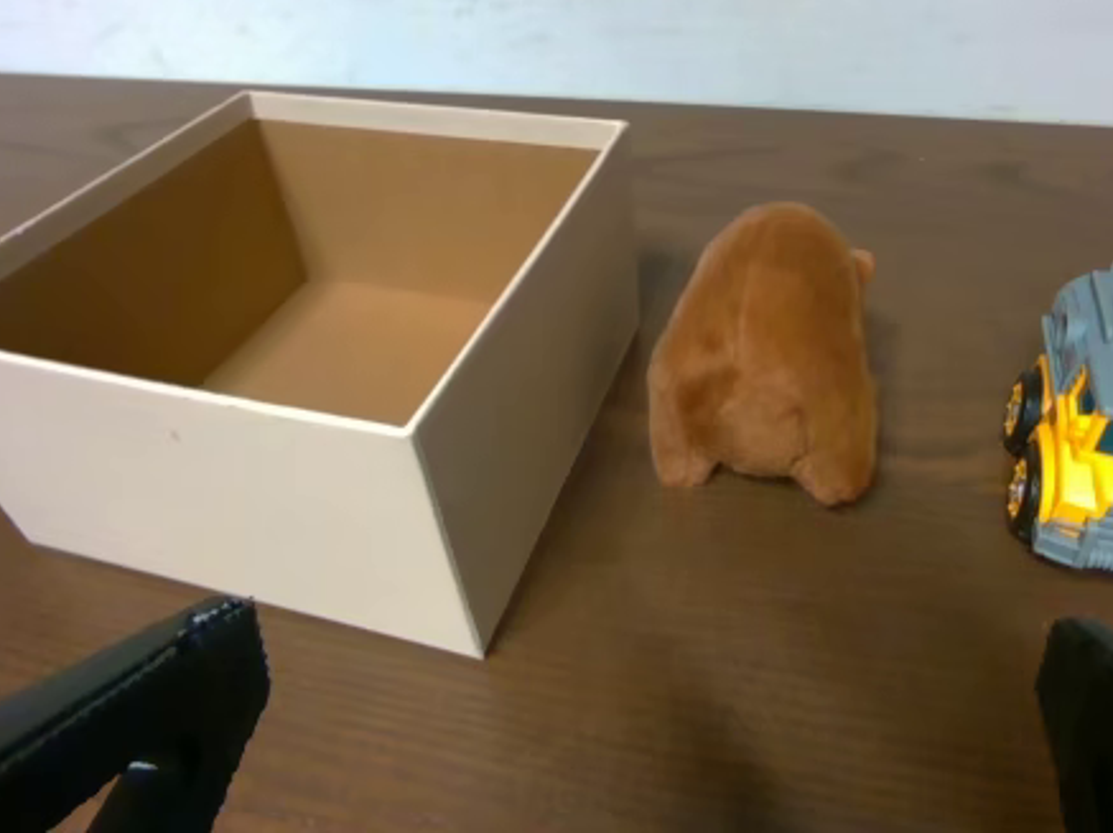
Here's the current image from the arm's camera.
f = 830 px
Q1. How wide is the brown plush toy, for grasping purposes?
A1. 7.4 centimetres

Q2. Range to the brown plush toy?
A2. 27.9 centimetres

